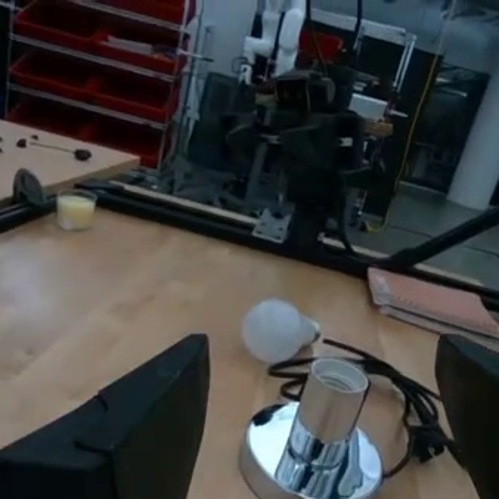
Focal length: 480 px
Query: In the real world, how wide is the bulb at pixel 279,329?
a. 3.0 centimetres b. 5.7 centimetres c. 10.8 centimetres d. 1.6 centimetres
Result: b. 5.7 centimetres
Query: Looking at this photo, what's the depth of the bulb at pixel 279,329?
a. 43.6 centimetres b. 75.5 centimetres
Result: a. 43.6 centimetres
